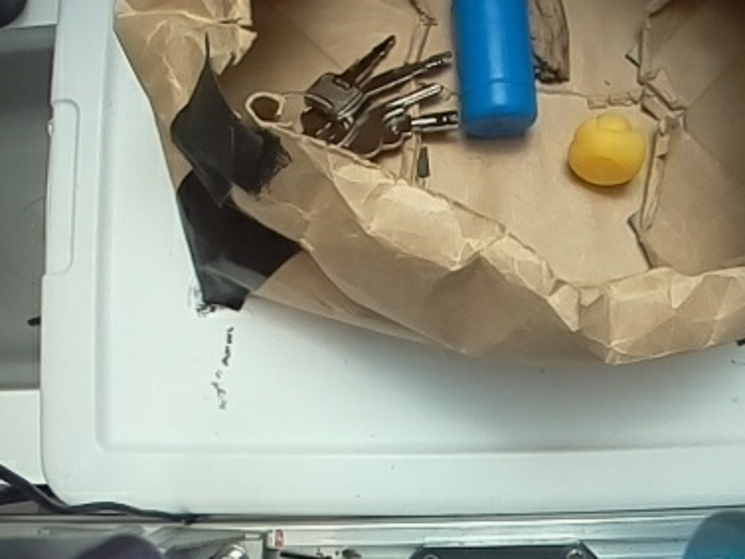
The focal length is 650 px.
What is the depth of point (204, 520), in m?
0.285
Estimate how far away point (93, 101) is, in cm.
30.0
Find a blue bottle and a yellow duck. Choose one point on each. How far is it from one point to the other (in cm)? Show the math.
Blue bottle: at (495, 12), depth ≈ 27.2 cm
Yellow duck: at (605, 147), depth ≈ 27.7 cm
Difference in the image plane ≈ 7.4 cm
Depth difference = 27.7 - 27.2 = 0.5 cm
Total distance = sqrt(difference in the image plane^2 + depth difference^2) = sqrt(7.4^2 + 0.5^2) = 7.4 cm
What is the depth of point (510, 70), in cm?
27.2
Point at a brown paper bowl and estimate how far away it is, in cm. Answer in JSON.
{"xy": [406, 245], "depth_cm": 18.2}
